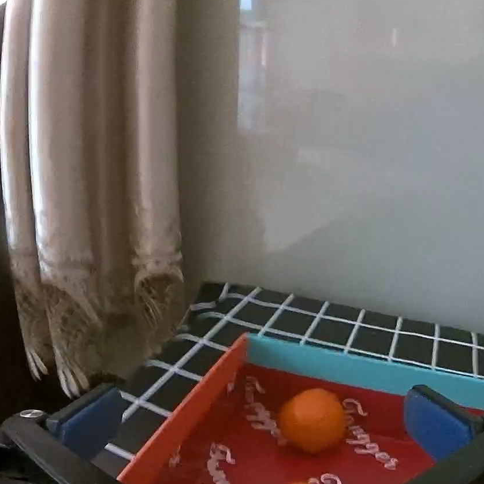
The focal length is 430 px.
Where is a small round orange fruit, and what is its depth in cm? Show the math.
Pixel: (311, 420)
Edges: (283, 435), (341, 406)
Size in pixels = √((341 - 283)² + (435 - 406)²) = 65 px
Physical size ≈ 3.8 cm
Distance = focal length · physical size / size in pixels = 430 · 3.8 / 65 = 25.1 cm
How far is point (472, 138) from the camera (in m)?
0.370
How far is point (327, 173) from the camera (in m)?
0.442
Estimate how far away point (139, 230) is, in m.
0.481
